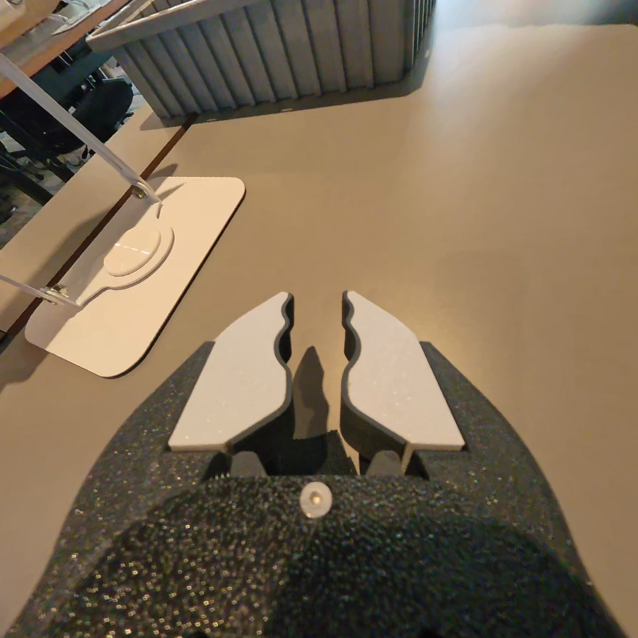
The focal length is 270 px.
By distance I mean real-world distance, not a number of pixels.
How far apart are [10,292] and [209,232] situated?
10.25 inches

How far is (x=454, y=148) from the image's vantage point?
22.8 cm

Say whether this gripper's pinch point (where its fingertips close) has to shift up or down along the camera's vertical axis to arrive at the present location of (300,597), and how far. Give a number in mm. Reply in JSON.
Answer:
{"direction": "down", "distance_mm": 47}

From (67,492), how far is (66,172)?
1962mm

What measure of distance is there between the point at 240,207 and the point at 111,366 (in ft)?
0.596

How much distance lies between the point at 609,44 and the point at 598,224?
0.212 metres

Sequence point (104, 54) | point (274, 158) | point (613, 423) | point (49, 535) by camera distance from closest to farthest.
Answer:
point (613, 423)
point (49, 535)
point (274, 158)
point (104, 54)

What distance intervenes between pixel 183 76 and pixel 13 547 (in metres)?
0.503

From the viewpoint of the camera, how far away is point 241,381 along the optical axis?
0.269 feet

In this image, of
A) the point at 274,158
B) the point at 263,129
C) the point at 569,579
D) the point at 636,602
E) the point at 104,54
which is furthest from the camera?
the point at 104,54

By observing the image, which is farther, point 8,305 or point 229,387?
point 8,305

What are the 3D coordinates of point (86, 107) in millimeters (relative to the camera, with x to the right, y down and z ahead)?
(-1336, -1216, 1537)

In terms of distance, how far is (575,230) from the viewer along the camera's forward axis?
166 mm

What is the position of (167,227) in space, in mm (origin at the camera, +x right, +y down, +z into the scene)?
(-153, -92, 270)

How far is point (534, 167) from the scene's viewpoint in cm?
19.6

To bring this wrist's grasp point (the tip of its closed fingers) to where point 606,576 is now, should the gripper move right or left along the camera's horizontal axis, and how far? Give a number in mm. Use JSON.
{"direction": "right", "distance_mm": 110}

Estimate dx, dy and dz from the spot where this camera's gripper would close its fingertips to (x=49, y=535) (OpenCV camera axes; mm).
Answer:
(-166, 141, 13)

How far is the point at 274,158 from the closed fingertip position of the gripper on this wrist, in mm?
223

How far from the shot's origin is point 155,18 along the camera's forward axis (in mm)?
295

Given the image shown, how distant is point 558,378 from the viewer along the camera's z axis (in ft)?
0.440

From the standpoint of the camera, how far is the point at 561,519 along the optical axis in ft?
0.341

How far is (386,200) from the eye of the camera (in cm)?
22.0

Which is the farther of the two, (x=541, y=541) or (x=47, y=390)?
(x=47, y=390)

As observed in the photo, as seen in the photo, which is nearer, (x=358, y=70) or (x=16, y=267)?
(x=358, y=70)

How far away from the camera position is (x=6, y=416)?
221mm

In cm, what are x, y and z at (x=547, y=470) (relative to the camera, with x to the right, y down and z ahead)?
(10.2, 6.8, 12.0)

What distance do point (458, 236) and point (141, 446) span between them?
0.206 meters
